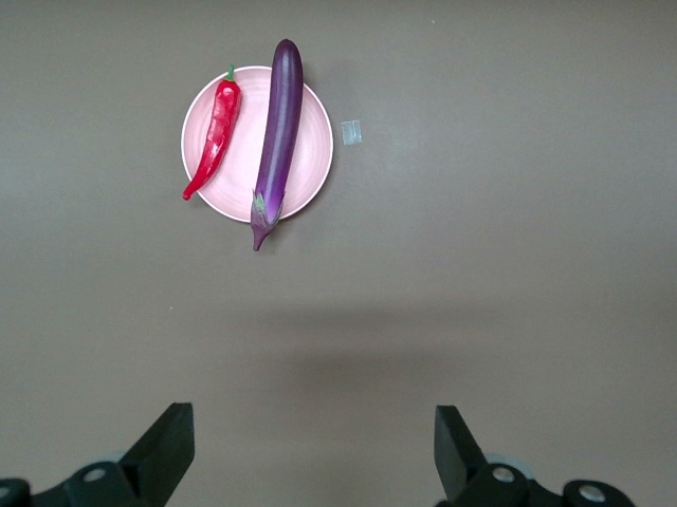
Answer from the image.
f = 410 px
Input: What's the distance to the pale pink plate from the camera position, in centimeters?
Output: 54.8 centimeters
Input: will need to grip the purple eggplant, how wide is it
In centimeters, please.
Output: 3.7 centimeters
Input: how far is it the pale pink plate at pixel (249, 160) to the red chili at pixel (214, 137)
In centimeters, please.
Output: 5.2 centimeters
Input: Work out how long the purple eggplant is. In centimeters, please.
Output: 23.6 centimeters
